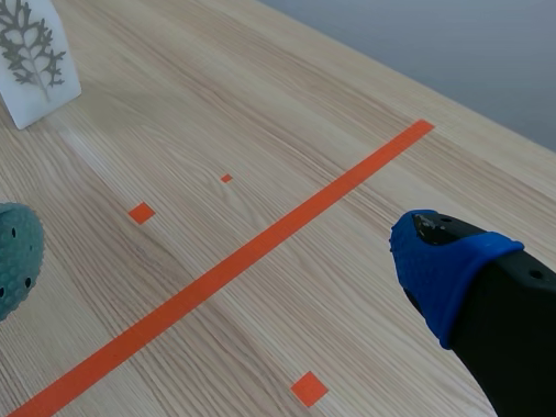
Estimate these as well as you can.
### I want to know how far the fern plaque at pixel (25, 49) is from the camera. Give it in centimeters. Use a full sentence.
In this image, the depth of the fern plaque at pixel (25, 49) is roughly 42.9 centimeters.

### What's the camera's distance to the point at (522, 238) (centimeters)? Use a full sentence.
The point at (522, 238) lies at roughly 40.3 centimeters from the camera.

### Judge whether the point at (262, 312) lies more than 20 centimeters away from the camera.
yes

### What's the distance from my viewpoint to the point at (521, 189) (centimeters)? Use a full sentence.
Measured from the camera, the point at (521, 189) is 44.4 centimeters away.

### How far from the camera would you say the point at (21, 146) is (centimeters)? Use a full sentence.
The distance between the lens and the point at (21, 146) is 44.6 centimeters.

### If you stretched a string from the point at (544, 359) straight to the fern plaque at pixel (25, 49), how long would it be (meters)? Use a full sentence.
The actual distance between the point at (544, 359) and the fern plaque at pixel (25, 49) is close to 0.507 meters.

